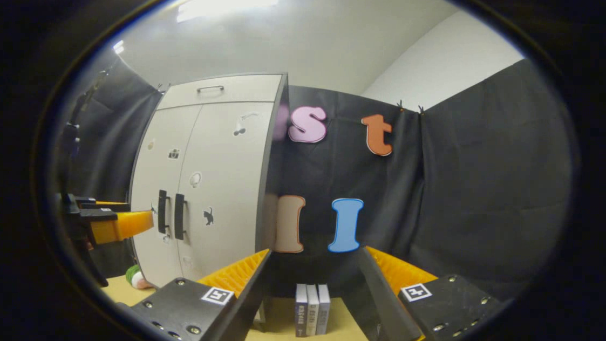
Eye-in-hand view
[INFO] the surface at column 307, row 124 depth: 80.9 cm
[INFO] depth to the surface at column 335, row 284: 65.8 cm
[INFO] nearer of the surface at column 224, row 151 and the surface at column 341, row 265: the surface at column 224, row 151
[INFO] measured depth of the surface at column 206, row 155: 43.4 cm
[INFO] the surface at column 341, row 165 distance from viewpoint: 76.7 cm
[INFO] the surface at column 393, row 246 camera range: 67.5 cm
